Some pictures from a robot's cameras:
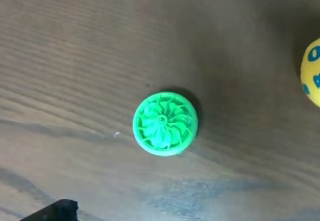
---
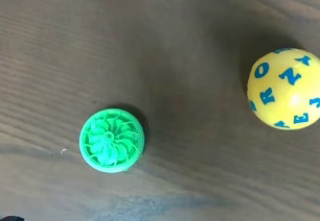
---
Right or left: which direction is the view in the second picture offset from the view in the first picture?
right
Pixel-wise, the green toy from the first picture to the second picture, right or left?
left
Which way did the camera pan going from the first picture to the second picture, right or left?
right
